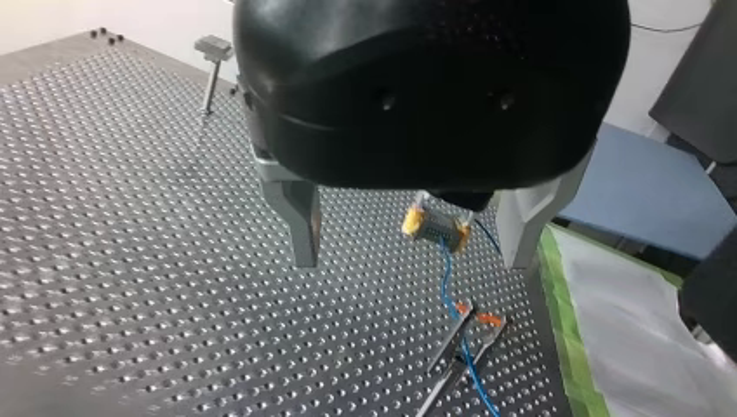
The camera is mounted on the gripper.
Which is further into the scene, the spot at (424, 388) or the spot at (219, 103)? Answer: spot at (219, 103)
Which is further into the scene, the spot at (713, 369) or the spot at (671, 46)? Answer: spot at (671, 46)
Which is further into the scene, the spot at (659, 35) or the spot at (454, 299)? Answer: spot at (659, 35)
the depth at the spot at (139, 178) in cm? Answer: 59.6
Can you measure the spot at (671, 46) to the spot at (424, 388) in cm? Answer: 137.4
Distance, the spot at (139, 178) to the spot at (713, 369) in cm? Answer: 84.6
